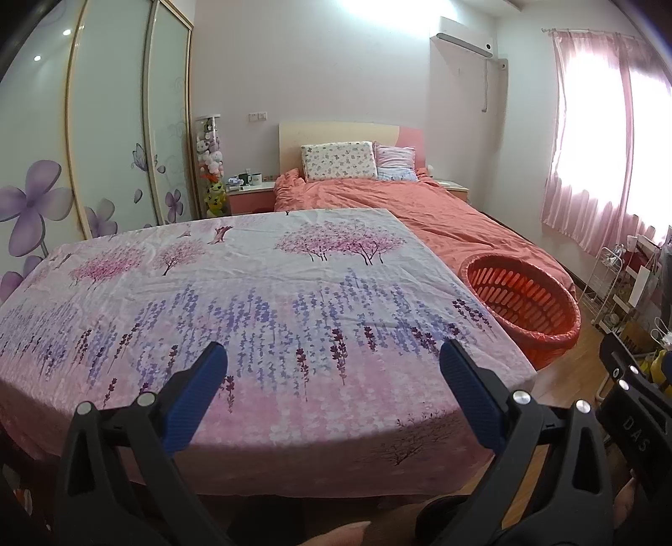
[request] Roughly how far is the point at 453,126 from the point at 172,221 in the actual scene?
1) 2.9 m
2) 5.0 m
3) 8.9 m
[reply] 1) 2.9 m
[request] Figure out whether the point at 348,441 or the point at 453,126 is nearer the camera.
1) the point at 348,441
2) the point at 453,126
[reply] 1) the point at 348,441
[request] The point at 448,185 is how far from the point at 243,105?
1) 1.1 m
2) 0.8 m
3) 1.5 m
4) 2.1 m
[reply] 4) 2.1 m
[request] How far is the point at 343,182 to the point at 348,441?
1) 3.4 m
2) 2.0 m
[reply] 2) 2.0 m
[request] Estimate how far from the lens the point at 172,221 is.
1) 1.7 m
2) 1.0 m
3) 0.4 m
4) 0.6 m
[reply] 1) 1.7 m
[request] Find the distance between the point at 448,185 and the camera.
1) 2.3 m
2) 1.1 m
[reply] 1) 2.3 m
